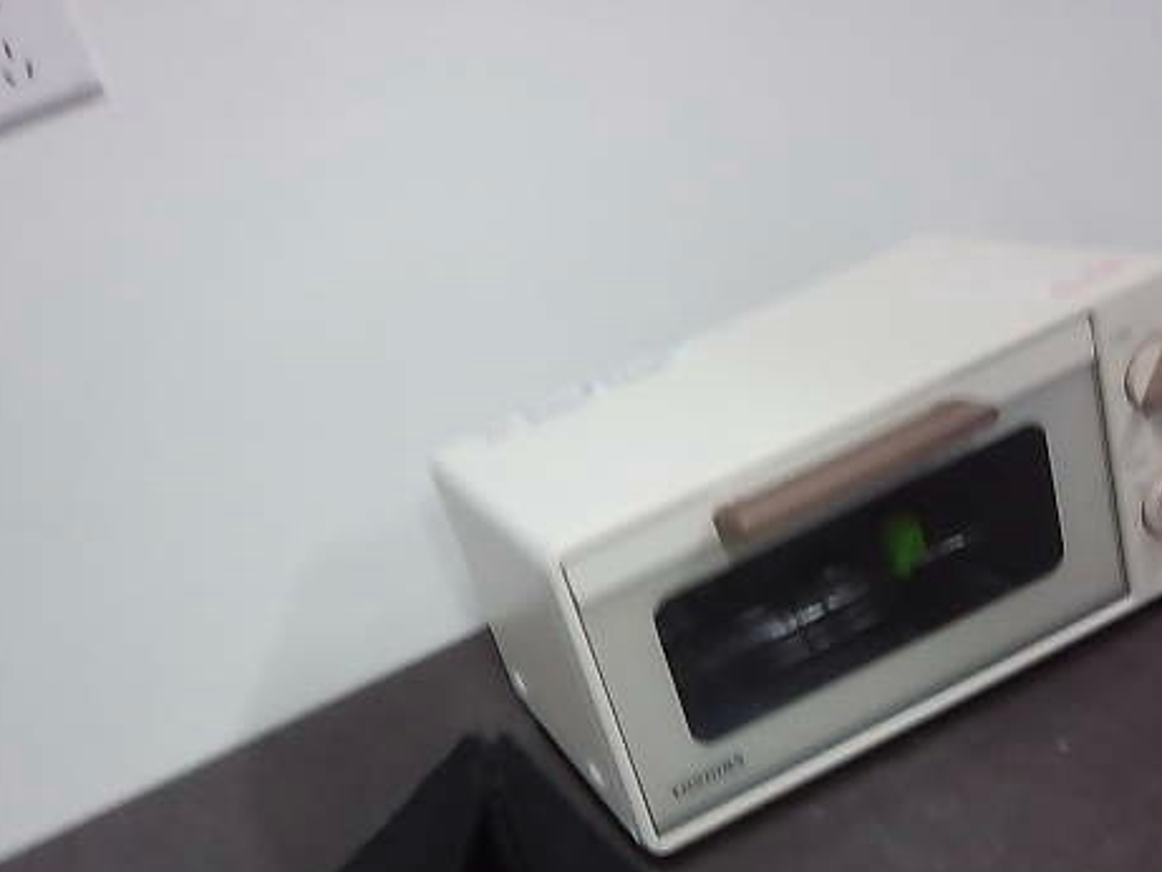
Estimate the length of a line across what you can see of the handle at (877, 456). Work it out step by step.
Physical size ≈ 13.5 cm
Opposite edges: (718, 533), (984, 406)
Size in pixels = √((984 - 718)² + (533 - 406)²) = 295 px
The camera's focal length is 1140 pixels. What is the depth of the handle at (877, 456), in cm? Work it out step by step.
Depth = focal length · physical size / size in pixels = 1140 · 13.5 / 295 = 52.2 cm
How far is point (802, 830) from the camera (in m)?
0.597
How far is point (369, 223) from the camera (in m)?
0.802
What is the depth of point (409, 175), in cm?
80.2
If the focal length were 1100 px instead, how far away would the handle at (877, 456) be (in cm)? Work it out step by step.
Depth = focal length · physical size / size in pixels = 1100 · 13.5 / 295 = 50.3 cm
